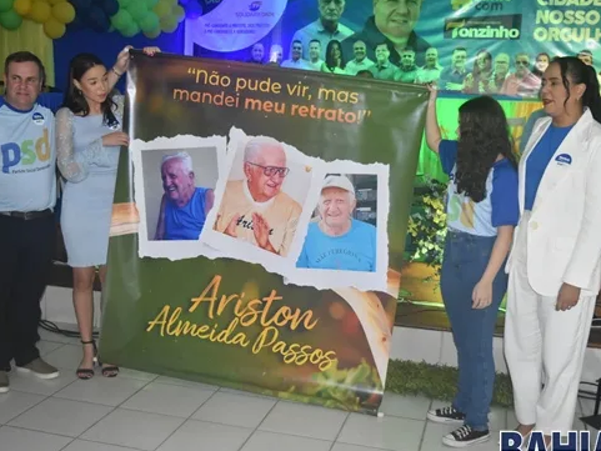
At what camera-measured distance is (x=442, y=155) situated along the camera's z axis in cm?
308

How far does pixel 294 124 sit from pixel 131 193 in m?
0.82

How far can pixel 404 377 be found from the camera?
3641 mm

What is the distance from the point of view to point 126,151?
3.41 metres

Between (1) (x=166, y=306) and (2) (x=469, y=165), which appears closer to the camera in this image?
(2) (x=469, y=165)

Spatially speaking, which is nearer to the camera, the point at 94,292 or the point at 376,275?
the point at 376,275

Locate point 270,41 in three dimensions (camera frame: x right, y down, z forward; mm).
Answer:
(-271, -1659, 6805)

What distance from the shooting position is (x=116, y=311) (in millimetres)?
3523

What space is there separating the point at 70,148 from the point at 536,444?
233cm

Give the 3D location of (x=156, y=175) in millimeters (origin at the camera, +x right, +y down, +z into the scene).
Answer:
(-649, -226, 3386)

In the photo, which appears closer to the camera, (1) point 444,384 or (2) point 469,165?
(2) point 469,165

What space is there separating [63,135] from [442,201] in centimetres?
234

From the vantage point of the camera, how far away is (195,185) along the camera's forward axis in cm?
335

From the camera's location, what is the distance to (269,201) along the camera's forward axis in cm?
328

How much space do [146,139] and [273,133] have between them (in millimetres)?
593

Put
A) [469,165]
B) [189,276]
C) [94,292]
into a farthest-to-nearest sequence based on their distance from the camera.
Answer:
[94,292] > [189,276] > [469,165]

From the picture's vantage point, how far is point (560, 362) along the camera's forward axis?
2.83 meters

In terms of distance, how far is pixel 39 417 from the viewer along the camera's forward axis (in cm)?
318

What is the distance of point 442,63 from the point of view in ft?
21.2

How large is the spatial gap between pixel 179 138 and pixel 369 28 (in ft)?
12.1

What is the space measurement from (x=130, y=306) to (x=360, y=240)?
3.73ft

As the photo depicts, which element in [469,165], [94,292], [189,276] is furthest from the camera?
[94,292]

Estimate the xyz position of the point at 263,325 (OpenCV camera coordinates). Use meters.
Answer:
(-0.17, 0.45, 3.38)
